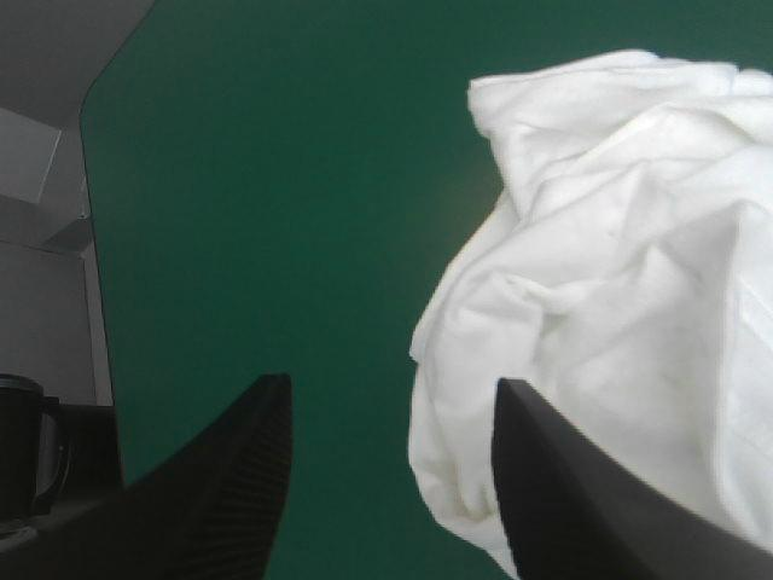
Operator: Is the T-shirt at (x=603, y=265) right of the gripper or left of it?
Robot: right
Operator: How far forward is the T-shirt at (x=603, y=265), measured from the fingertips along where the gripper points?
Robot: 3.8 inches
